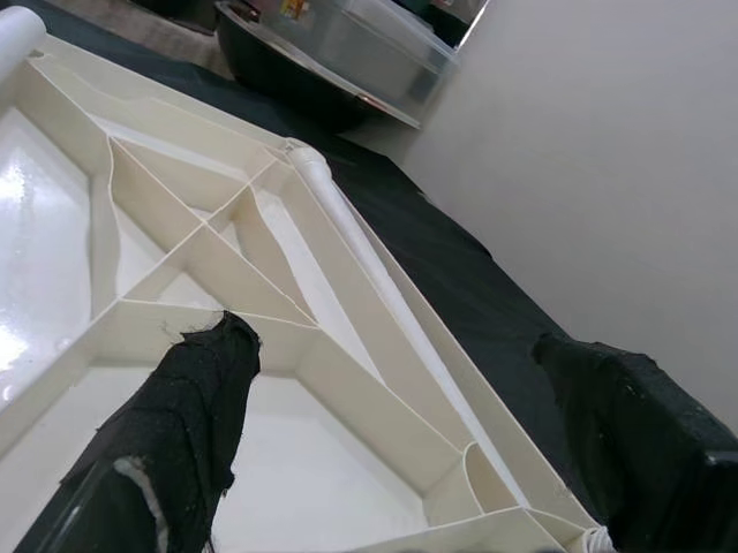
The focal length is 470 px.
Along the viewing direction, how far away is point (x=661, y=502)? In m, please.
0.068
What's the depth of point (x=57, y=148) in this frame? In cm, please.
27.7
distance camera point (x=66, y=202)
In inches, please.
9.6
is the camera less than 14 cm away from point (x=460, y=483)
No
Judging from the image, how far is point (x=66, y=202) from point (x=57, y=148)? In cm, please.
5.7
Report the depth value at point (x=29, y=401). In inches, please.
5.4
